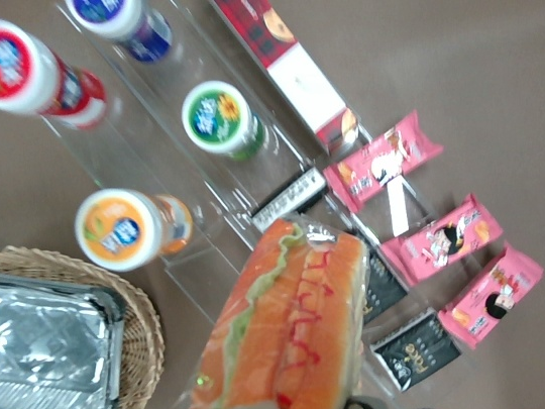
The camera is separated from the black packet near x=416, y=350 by thirty-eight centimetres.
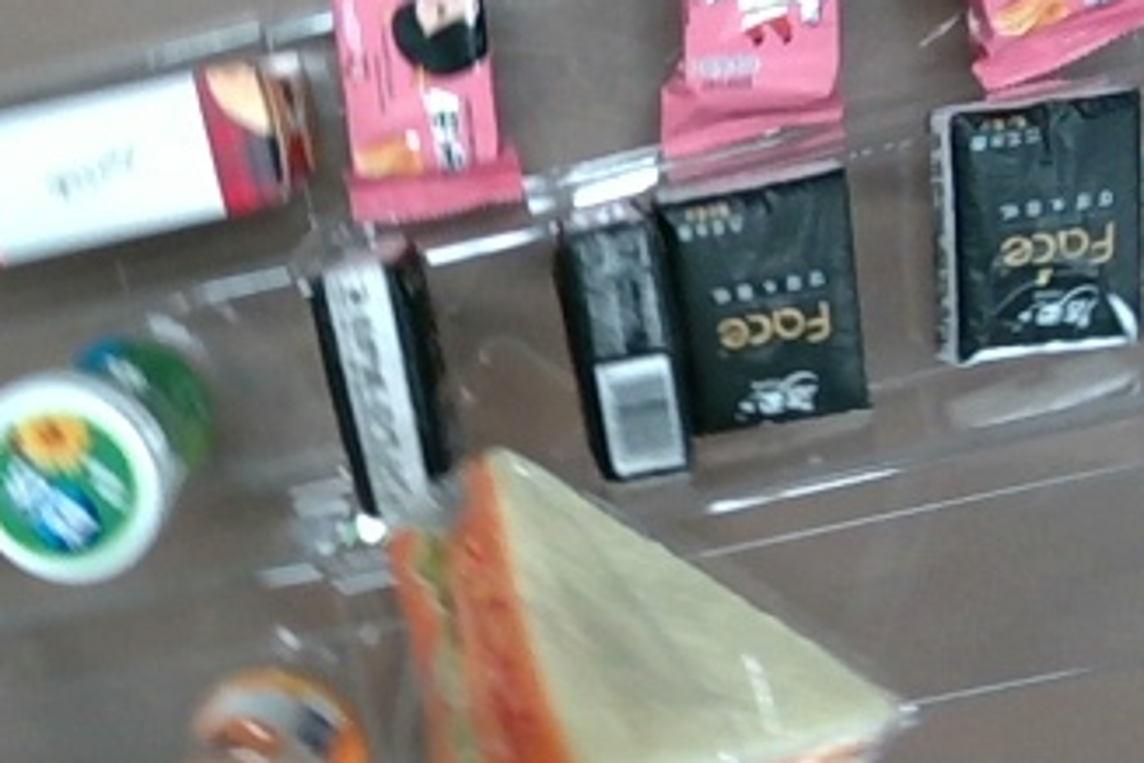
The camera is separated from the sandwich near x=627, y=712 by thirty-one centimetres.
